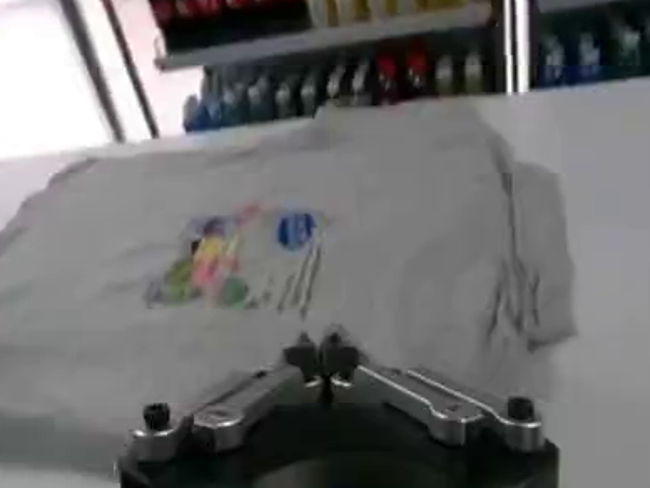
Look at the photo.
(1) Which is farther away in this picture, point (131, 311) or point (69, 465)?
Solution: point (131, 311)
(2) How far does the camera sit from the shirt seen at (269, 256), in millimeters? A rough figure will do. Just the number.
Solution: 508
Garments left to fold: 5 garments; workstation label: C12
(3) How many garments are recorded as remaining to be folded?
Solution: There are 5 garments remaining to be folded.
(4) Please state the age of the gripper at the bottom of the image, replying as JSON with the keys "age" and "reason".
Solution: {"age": null, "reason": "The age of the gripper cannot be determined from a photograph."}
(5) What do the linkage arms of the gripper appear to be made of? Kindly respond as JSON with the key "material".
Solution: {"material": "metal"}
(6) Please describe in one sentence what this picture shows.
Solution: A light grey shirt with a colourful printed design lies spread on a pale surface in front of a gripper, with shelves of bottles in the background.
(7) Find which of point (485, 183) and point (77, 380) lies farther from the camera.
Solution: point (485, 183)
